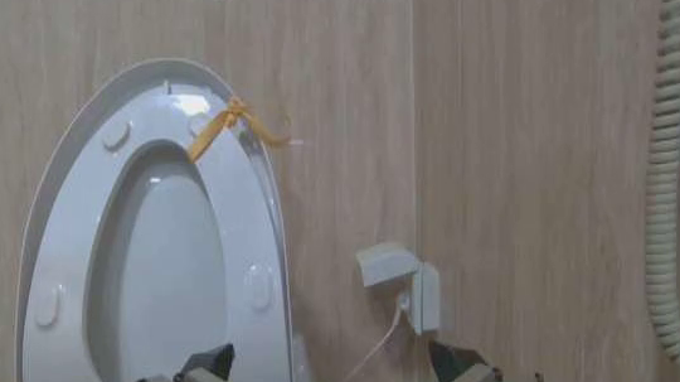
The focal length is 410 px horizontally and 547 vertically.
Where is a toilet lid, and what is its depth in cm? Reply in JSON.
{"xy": [153, 267], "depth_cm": 62.6}
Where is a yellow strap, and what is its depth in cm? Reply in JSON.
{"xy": [236, 111], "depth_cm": 60.3}
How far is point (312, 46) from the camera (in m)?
0.90
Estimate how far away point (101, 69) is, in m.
0.87
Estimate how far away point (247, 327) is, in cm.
56.7
